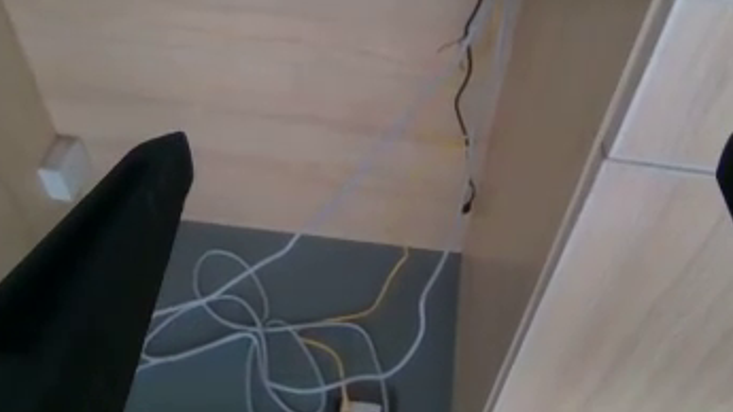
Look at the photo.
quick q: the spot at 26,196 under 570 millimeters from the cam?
no

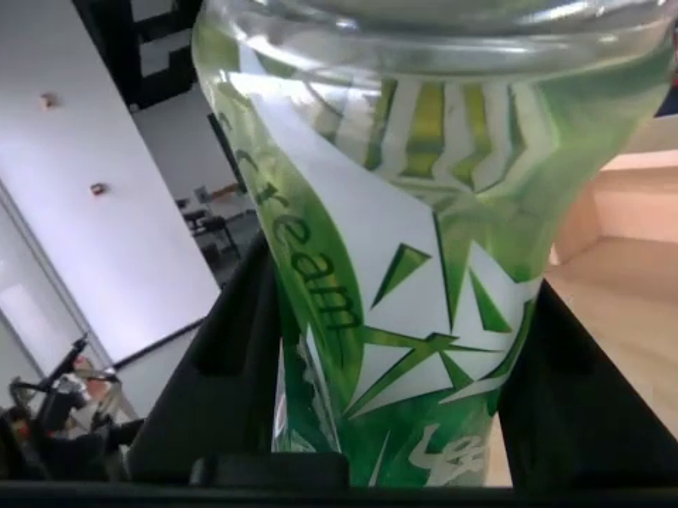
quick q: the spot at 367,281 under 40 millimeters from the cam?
no

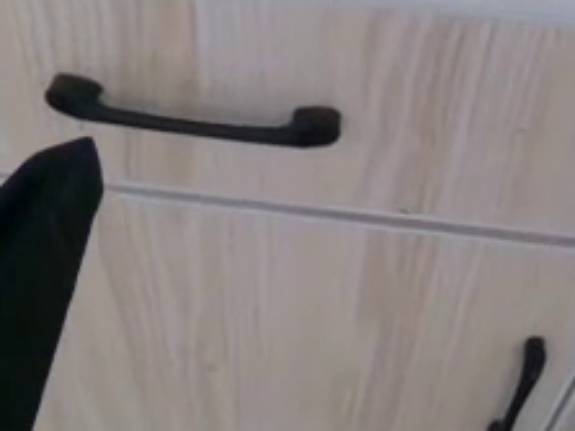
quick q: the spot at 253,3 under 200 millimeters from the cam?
no

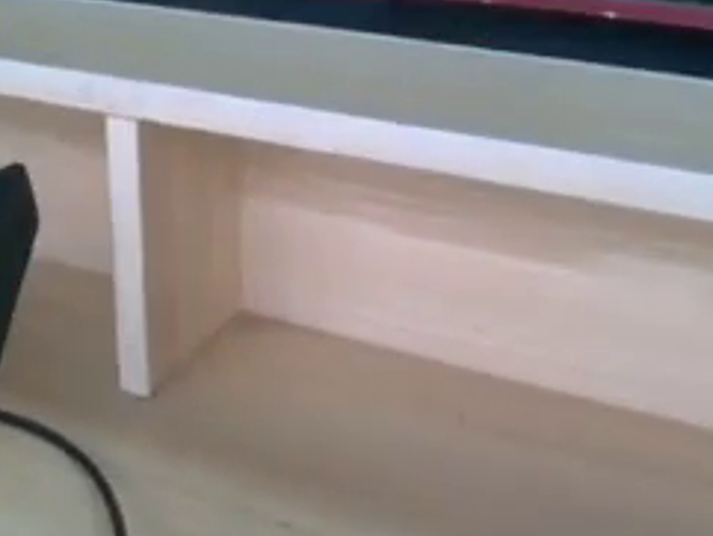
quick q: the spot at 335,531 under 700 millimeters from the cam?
yes

